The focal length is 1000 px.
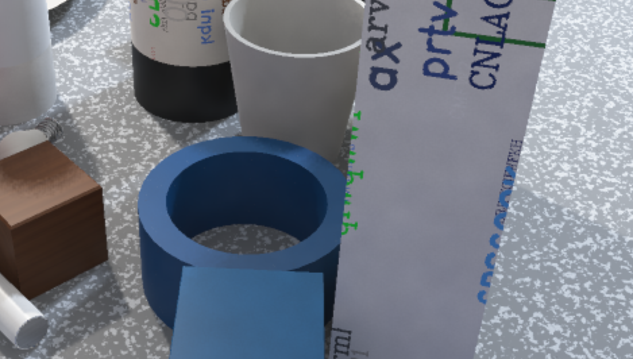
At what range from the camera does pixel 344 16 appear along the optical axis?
22.17 inches

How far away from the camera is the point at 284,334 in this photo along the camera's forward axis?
38.9 centimetres

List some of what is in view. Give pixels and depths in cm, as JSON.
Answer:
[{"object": "cup", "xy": [296, 83], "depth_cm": 51.6}]

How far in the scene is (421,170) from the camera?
0.350 m

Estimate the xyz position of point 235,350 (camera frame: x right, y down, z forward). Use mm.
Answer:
(-31, 65, 380)

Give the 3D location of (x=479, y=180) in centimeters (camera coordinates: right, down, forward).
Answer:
(5.6, 0.0, 34.8)

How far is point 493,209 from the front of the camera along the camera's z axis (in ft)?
1.164

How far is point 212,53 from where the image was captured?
570 millimetres

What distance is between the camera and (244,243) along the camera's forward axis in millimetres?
516

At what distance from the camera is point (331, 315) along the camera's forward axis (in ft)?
1.559

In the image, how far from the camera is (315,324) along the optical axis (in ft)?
1.291
